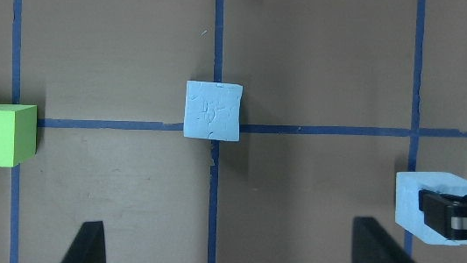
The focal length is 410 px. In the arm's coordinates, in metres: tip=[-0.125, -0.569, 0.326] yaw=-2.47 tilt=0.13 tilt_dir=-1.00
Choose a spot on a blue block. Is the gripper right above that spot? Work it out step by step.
Blue block: at (212, 102)
Where the gripper would land: (205, 140)
Offset right in the picture ≈ 0.008 m
Offset up in the picture ≈ 0.041 m
Picture right, in the arm's axes = (cos(yaw), sin(yaw)) = (cos(-2.47), sin(-2.47)) = (-0.783, -0.622)
Picture up, in the arm's axes = (-sin(yaw), cos(yaw)) = (0.622, -0.783)
Move = offset right * picture right + offset up * picture up = 0.008 * (-0.783, -0.622) + 0.041 * (0.622, -0.783) = (0.019, -0.037) m
Target = tip + move = (-0.125, -0.569) + (0.019, -0.037) = (-0.106, -0.606) m
Length of the move = sqrt(0.019^2 + (-0.037)^2) = 0.042 m
Lined up (within 0.02 m)? 0.042 >= 0.02, so no
